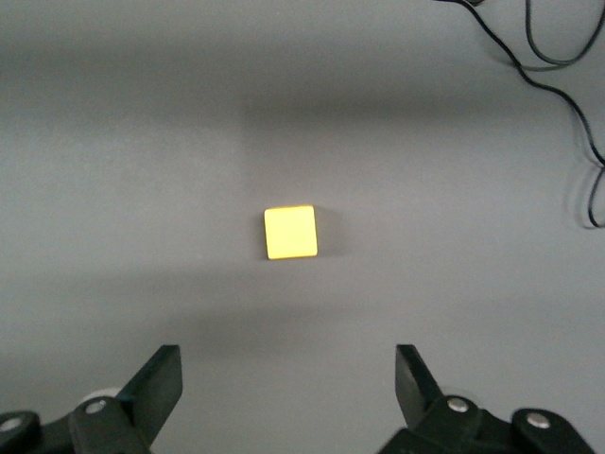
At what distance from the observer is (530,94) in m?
0.406

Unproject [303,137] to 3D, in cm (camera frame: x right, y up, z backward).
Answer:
(-0.1, 10.2, -41.2)

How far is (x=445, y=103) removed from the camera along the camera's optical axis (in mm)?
408

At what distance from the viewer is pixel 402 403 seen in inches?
5.46

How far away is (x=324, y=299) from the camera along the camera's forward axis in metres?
0.429

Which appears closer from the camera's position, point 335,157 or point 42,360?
point 335,157

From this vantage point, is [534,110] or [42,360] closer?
[534,110]

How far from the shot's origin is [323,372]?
0.438 metres

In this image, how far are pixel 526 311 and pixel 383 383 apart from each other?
7.46 inches

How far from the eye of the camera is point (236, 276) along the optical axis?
428 millimetres

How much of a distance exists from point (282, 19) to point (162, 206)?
0.250 meters

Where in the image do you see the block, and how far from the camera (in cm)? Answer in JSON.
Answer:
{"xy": [290, 232], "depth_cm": 37.1}

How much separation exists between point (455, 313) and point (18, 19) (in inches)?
23.51

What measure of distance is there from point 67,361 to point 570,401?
2.009ft

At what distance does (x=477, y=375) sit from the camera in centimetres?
43.7

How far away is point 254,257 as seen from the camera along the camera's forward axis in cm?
42.5

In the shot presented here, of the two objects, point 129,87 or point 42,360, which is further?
point 42,360

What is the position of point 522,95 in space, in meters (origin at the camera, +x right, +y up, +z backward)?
(0.243, 0.149, -0.406)
